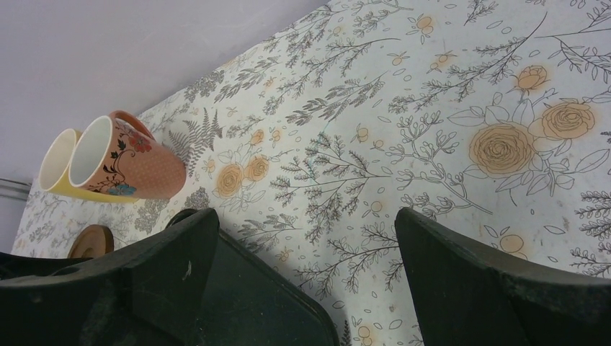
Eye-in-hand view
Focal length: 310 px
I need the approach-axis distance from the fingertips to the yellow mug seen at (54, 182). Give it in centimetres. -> 15.5 cm.
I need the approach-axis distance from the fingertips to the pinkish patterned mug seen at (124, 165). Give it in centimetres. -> 13.2 cm.
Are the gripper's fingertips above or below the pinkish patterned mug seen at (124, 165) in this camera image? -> Below.
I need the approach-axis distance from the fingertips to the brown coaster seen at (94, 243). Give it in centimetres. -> 12.7 cm.
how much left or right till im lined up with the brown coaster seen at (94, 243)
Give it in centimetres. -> 30.5 cm to the left.
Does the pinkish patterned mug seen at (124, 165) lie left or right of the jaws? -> Left.
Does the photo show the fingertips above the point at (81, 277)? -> Yes.
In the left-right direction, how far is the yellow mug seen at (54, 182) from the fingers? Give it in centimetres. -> 31.1 cm to the left.
